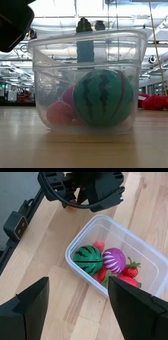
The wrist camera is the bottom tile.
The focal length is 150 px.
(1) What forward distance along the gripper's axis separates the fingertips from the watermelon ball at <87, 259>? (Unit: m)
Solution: Along the gripper's pointing direction, the watermelon ball at <87, 259> lies ahead of the fingertips by 0.163 m.
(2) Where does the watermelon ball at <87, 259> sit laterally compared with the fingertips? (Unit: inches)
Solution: Seen from the wrist camera, the watermelon ball at <87, 259> is offset from the fingertips by 1.3 in right.
